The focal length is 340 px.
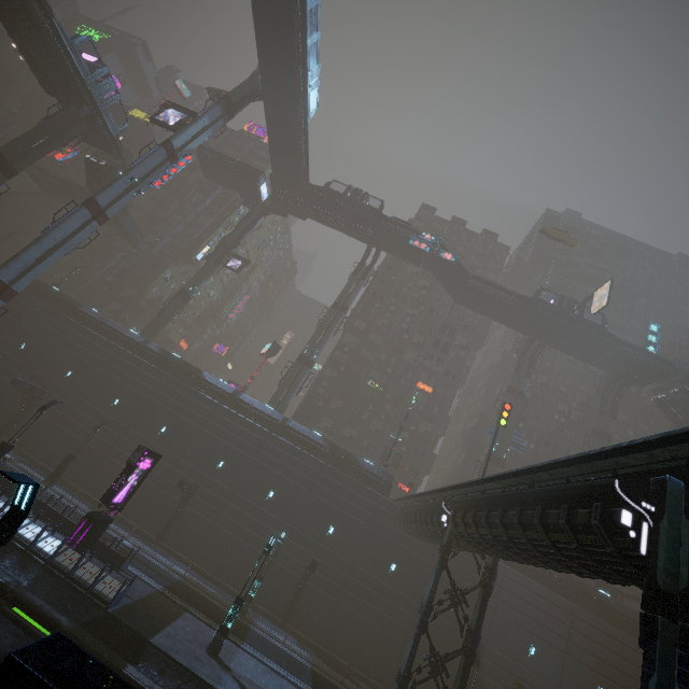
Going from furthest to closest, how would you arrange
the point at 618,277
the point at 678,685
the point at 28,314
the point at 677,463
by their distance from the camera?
the point at 618,277
the point at 28,314
the point at 677,463
the point at 678,685

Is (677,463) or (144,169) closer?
(677,463)

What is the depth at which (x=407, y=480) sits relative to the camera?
142 ft

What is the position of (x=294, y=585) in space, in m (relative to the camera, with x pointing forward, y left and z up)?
(28.14, 4.09, -19.65)

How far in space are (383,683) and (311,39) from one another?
185 ft

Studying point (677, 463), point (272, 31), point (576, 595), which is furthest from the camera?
point (272, 31)

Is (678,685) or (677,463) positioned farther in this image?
(677,463)

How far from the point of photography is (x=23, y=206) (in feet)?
193

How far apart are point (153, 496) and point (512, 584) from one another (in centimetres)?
3210

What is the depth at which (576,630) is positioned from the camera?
28281mm

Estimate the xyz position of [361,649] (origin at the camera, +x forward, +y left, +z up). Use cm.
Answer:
(2680, -130, -2374)

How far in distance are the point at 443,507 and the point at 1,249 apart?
7354 centimetres

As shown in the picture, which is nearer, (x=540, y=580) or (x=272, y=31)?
(x=540, y=580)

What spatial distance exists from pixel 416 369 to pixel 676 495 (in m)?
42.4

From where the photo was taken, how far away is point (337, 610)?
90.6ft

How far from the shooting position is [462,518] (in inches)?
677

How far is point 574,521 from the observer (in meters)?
9.84

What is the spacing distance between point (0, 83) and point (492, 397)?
413 ft

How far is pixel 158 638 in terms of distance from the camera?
15.4 meters

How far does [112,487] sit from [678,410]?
53552 millimetres

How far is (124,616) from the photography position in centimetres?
1552

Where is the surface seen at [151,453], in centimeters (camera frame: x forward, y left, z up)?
(1970, 1105, -625)

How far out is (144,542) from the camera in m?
26.3
